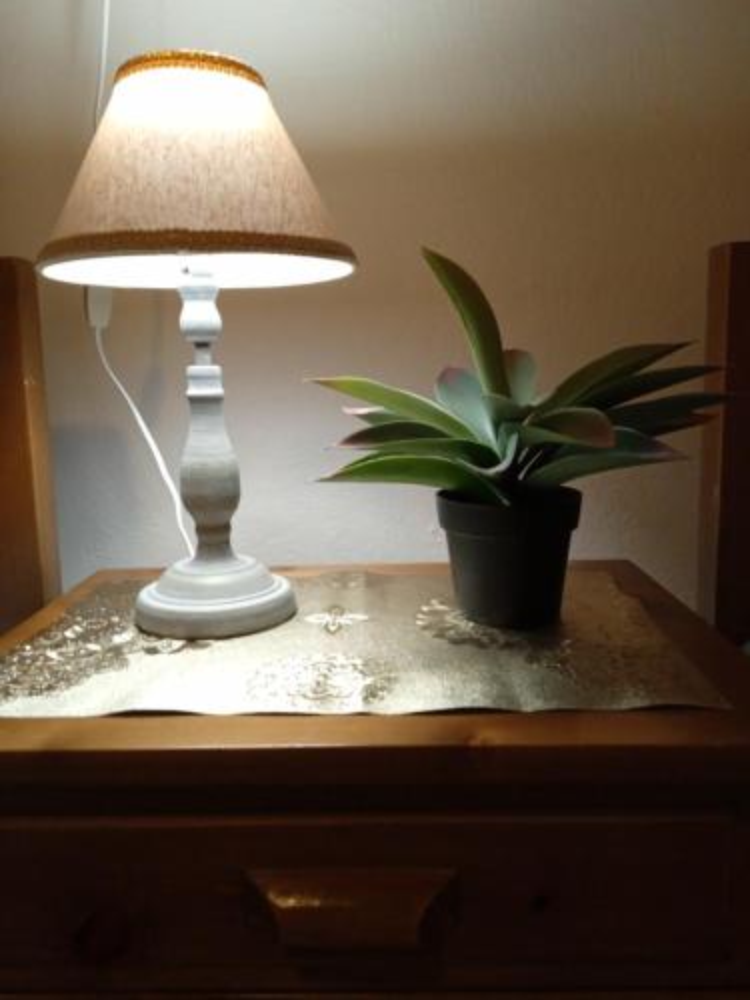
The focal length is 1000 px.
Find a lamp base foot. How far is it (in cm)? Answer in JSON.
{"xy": [215, 599], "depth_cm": 64.7}
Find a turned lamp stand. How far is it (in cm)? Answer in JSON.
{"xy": [213, 507], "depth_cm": 66.0}
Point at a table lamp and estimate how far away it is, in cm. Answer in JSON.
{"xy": [199, 241], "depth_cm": 55.3}
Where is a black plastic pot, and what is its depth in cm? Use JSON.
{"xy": [511, 555], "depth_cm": 62.1}
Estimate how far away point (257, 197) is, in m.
0.570
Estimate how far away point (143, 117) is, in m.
0.580
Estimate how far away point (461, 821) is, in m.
0.518
